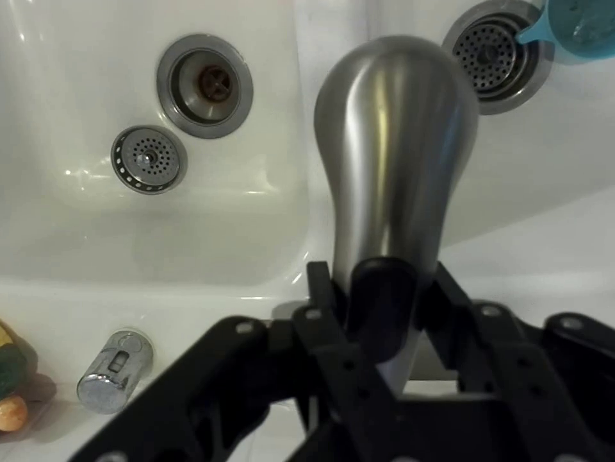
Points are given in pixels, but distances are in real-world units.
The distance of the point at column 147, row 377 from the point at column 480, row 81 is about 45.0 cm.
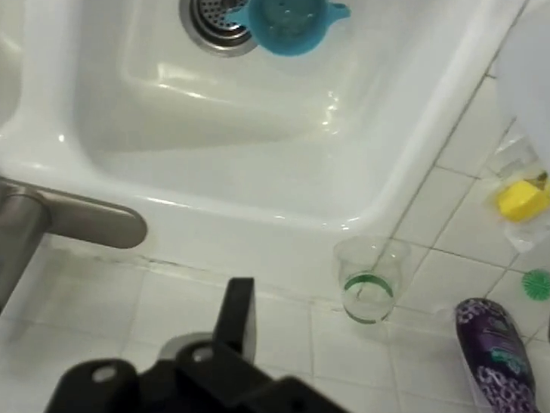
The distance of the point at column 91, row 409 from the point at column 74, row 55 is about 54.5 cm.
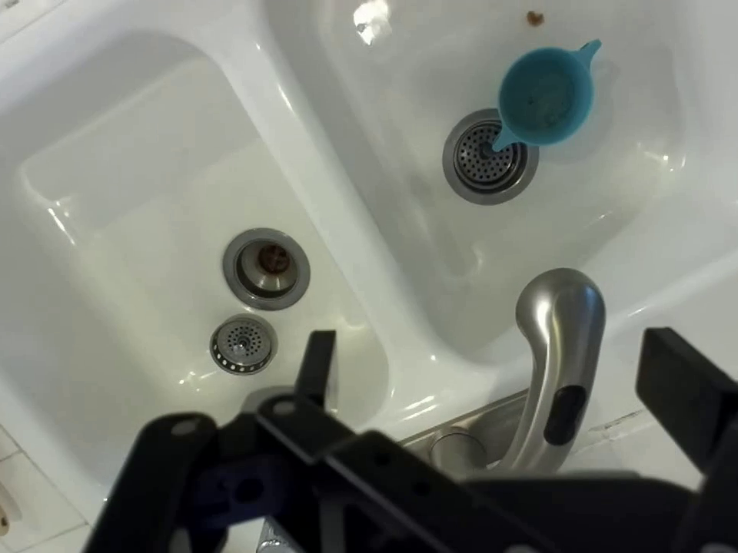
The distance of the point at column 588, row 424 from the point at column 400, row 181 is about 33.8 cm.
